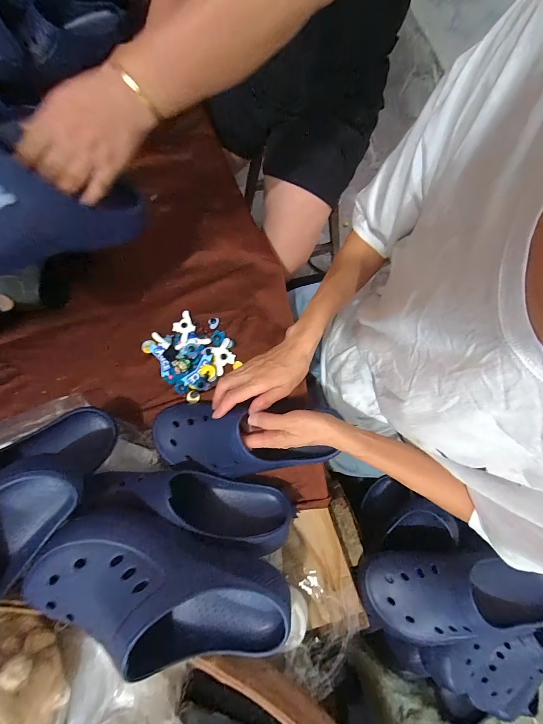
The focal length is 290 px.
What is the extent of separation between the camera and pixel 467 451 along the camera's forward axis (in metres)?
0.263

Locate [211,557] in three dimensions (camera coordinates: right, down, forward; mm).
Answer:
(-68, 221, 333)

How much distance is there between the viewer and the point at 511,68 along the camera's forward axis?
7.19 inches

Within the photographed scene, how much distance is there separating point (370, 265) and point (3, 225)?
42.9 centimetres

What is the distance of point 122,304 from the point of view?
1.806 ft

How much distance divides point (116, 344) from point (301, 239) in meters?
0.439

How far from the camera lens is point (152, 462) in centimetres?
47.7

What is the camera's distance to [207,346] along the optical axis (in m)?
0.508

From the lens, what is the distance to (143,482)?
0.404 meters

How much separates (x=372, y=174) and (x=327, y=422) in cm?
140.3

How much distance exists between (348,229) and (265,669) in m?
1.400

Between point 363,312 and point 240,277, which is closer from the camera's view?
point 363,312

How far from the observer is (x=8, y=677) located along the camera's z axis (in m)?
0.317

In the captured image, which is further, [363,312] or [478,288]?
[363,312]

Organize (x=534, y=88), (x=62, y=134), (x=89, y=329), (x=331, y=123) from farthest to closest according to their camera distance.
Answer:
(x=331, y=123)
(x=89, y=329)
(x=62, y=134)
(x=534, y=88)

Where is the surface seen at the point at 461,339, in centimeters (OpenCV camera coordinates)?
(14.2, -1.7, 22.0)

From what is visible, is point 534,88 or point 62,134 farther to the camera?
point 62,134

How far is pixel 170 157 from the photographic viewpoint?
2.003 feet

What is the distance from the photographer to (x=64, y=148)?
1.016 ft

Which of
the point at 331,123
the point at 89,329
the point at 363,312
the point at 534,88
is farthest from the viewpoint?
the point at 331,123

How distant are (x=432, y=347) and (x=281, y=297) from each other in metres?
0.312

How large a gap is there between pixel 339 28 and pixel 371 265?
411 millimetres

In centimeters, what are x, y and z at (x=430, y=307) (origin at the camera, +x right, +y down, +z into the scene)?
(12.9, -4.4, 24.0)
